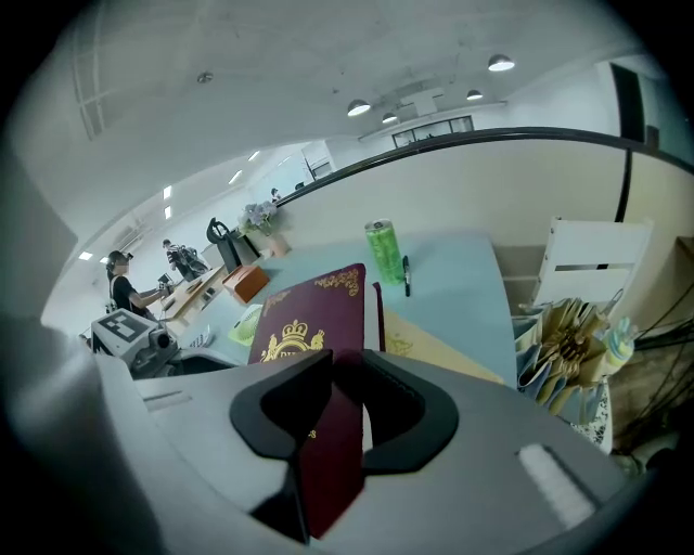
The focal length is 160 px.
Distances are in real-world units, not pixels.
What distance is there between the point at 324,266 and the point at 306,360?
50.1 cm

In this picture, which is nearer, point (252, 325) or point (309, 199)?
point (252, 325)

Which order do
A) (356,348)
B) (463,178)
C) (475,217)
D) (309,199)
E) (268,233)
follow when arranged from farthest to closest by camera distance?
(268,233) → (309,199) → (475,217) → (463,178) → (356,348)

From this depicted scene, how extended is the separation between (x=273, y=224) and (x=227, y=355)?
0.597 metres

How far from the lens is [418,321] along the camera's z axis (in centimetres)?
27.6

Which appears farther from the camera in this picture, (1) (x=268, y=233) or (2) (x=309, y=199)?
(1) (x=268, y=233)

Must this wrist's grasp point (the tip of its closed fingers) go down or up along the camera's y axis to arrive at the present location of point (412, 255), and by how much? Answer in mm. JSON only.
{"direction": "up", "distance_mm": 93}

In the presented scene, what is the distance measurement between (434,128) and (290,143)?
5110mm

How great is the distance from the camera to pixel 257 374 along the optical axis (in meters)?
0.064

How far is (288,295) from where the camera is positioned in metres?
0.158

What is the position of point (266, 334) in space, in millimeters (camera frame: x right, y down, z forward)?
(-84, 66, 149)

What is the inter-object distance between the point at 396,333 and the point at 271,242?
0.796m

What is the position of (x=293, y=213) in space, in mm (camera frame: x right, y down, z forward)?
(-254, -259, 701)

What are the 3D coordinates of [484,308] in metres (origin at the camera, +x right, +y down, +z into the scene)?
(0.239, 0.069, 0.236)

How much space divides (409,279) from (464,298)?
12.7cm

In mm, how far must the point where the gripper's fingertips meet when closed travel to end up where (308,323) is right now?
39

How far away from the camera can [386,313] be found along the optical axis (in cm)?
26.2

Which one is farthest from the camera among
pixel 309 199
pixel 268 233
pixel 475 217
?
pixel 268 233

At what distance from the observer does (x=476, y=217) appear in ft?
1.279

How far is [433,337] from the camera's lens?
0.647 feet

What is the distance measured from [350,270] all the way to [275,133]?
4055 millimetres

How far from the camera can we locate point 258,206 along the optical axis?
67.7 cm

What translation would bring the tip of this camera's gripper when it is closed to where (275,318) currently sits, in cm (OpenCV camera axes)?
(-6.7, -0.4, 4.6)

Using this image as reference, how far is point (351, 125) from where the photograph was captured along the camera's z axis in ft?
15.159

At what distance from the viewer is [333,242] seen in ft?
2.324

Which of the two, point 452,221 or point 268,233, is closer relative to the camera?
point 452,221

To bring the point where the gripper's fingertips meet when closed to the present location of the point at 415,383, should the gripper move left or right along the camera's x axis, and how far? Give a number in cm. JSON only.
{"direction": "right", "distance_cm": 3.8}
